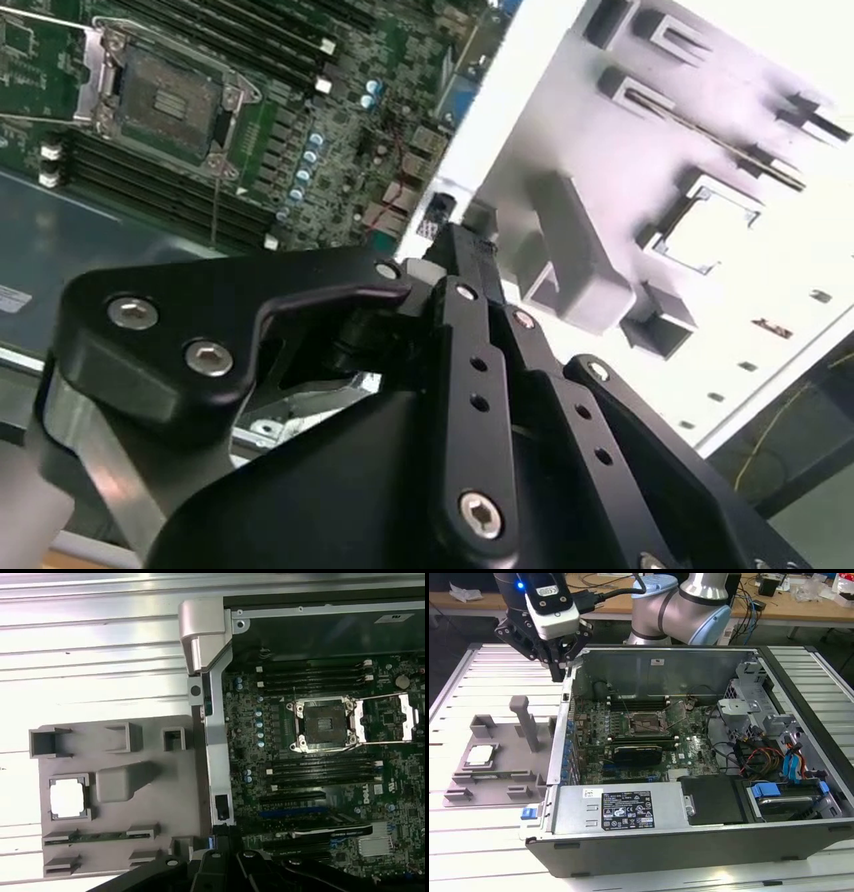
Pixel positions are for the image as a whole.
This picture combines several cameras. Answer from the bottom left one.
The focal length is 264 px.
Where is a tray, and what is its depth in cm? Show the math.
Location: (167, 795)
Opposite edges: (39, 801), (197, 788)
Size in the image = sqrt((197 - 39)^2 + (801 - 788)^2) = 159 px
Actual size ≈ 21.9 cm
Depth = focal length * actual size / size in the image = 264 * 21.9 / 159 = 36.4 cm
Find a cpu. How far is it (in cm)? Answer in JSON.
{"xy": [68, 797], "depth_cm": 34.8}
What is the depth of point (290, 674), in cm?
36.2
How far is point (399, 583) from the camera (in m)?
0.392
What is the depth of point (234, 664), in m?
0.357
